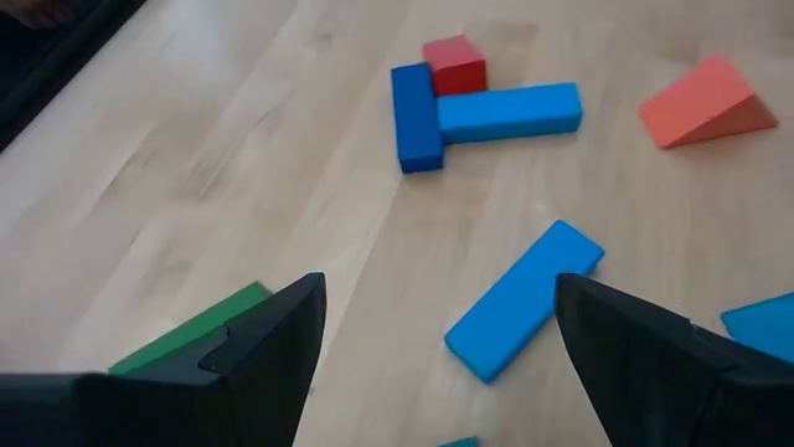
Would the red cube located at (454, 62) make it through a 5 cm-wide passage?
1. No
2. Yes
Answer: 2
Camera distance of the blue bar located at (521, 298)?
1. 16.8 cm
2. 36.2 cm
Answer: 1
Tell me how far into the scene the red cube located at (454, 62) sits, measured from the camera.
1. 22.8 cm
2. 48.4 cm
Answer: 1
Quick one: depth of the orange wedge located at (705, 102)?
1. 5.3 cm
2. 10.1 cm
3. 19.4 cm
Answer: 3
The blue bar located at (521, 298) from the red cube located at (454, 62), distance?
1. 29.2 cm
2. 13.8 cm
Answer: 2
